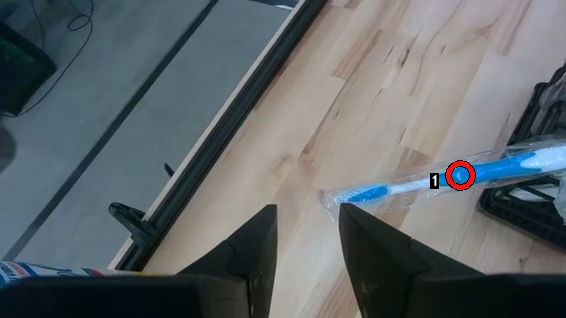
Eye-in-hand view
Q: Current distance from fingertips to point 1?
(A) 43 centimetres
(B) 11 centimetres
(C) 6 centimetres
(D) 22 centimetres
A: B
